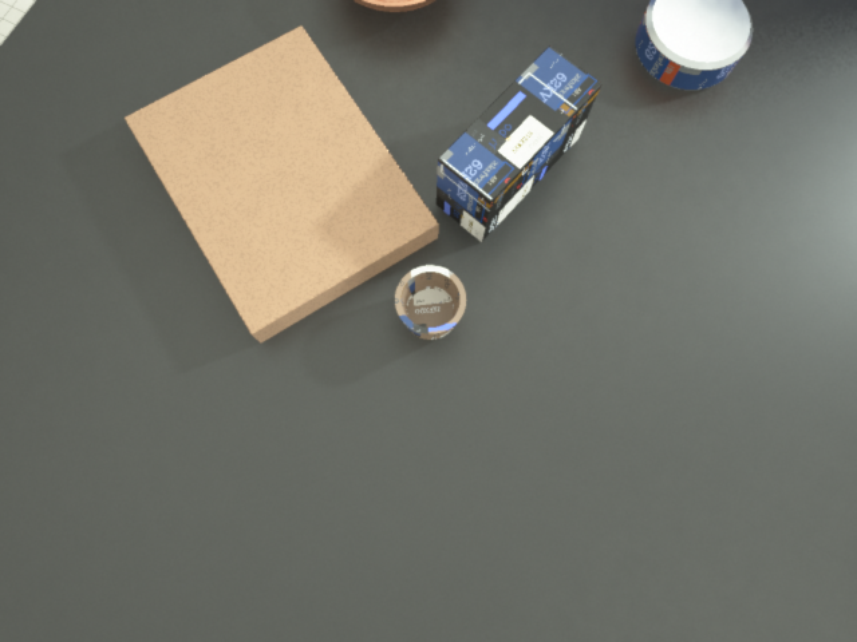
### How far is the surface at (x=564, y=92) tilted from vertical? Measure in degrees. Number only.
90

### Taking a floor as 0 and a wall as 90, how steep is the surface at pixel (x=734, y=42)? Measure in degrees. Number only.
1

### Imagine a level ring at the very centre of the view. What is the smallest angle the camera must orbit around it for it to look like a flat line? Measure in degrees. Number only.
75

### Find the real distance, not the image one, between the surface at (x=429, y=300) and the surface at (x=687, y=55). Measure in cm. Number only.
27.8

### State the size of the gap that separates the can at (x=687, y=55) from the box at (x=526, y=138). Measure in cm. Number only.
8.4

